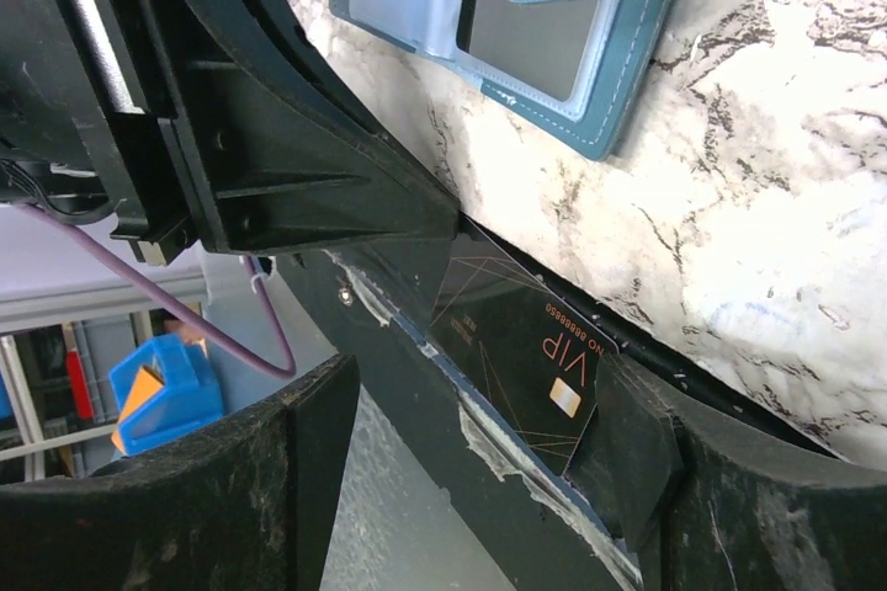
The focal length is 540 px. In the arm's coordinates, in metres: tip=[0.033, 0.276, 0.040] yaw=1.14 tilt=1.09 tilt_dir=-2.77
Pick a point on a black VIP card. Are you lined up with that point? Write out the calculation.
Black VIP card: at (526, 347)
Spot straight below the gripper: (559, 345)
Error right in the image: about -0.015 m
Error up in the image: about -0.005 m
Image right, in the arm's axes = (cos(yaw), sin(yaw)) = (cos(1.14), sin(1.14)) = (0.418, 0.909)
Image up, in the arm's axes = (-sin(yaw), cos(yaw)) = (-0.909, 0.418)
Move = error right * image right + error up * image up = -0.015 * (0.418, 0.909) + (-0.005) * (-0.909, 0.418) = (-0.002, -0.016) m
Goal = tip + move = (0.033, 0.276) + (-0.002, -0.016) = (0.031, 0.260) m
Distance to move = sqrt((-0.002)^2 + (-0.016)^2) = 0.016 m
Lined up (within 0.02 m)? 0.016 < 0.02, so yes
